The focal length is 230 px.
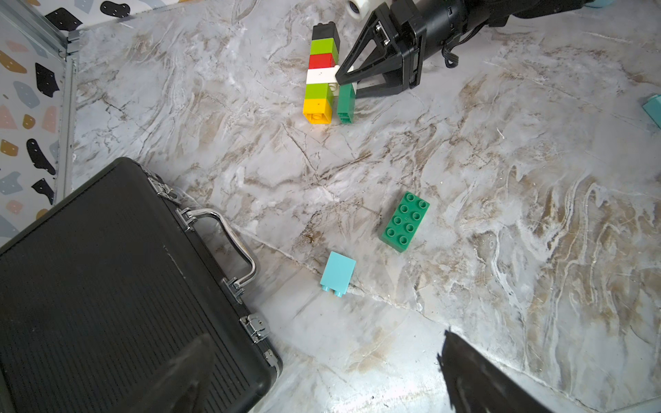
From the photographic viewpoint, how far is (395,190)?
0.310 m

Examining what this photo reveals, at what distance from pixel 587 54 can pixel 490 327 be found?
1.368 ft

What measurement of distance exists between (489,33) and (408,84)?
200 millimetres

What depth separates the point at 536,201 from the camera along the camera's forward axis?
0.971 feet

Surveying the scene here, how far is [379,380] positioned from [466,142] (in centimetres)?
30.4

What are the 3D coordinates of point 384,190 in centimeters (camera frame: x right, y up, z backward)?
(7.8, 3.1, -31.1)

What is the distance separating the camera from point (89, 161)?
34.5cm

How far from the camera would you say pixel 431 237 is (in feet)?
0.952

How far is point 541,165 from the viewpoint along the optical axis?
0.309 metres

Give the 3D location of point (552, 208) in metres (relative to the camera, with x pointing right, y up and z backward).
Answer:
(0.285, 0.008, -0.293)

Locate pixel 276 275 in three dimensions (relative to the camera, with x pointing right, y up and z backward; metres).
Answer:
(-0.061, -0.070, -0.287)

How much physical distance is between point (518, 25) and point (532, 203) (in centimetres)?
28.7

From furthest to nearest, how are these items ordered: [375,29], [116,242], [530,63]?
1. [530,63]
2. [375,29]
3. [116,242]

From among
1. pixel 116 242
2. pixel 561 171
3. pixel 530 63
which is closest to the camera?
pixel 116 242

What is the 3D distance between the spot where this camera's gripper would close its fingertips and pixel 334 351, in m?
0.191

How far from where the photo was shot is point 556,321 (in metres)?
0.258

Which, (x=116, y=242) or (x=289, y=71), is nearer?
(x=116, y=242)

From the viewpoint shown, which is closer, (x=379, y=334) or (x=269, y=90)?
(x=379, y=334)

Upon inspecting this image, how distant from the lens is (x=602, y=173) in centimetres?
30.2

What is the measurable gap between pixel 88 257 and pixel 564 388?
0.508 m

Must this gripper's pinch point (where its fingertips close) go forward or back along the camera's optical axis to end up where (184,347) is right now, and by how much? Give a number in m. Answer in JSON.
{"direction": "forward", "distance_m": 0.115}

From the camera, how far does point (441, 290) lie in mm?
273

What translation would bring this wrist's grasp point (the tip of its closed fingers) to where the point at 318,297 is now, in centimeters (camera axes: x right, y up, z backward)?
(-1.0, -4.3, -18.3)

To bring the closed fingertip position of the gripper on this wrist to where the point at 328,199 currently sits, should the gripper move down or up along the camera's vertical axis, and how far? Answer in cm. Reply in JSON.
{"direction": "up", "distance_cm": 6.9}

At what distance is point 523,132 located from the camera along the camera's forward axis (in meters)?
0.323

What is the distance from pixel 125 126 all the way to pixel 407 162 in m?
0.429
